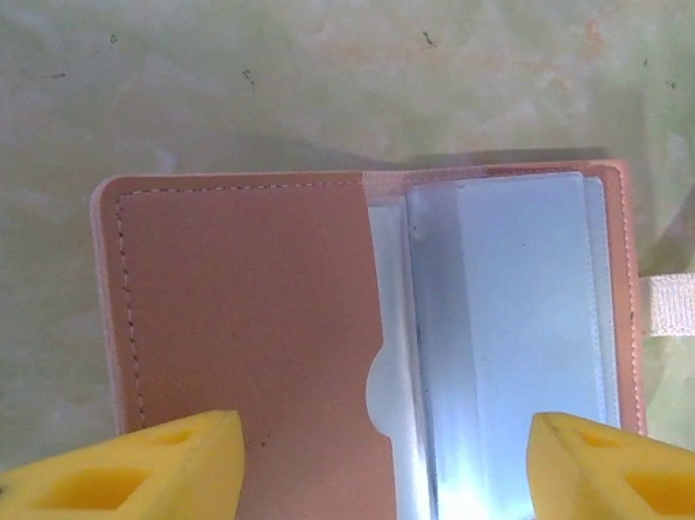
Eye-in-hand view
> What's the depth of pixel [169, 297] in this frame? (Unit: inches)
about 3.8 inches
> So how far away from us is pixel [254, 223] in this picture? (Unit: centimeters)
about 10.4 centimeters
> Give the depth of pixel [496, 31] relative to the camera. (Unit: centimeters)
about 15.5 centimeters
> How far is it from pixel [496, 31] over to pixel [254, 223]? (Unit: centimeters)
about 10.1 centimeters
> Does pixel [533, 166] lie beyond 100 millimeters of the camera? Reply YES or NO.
YES
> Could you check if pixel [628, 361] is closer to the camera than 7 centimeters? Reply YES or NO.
NO
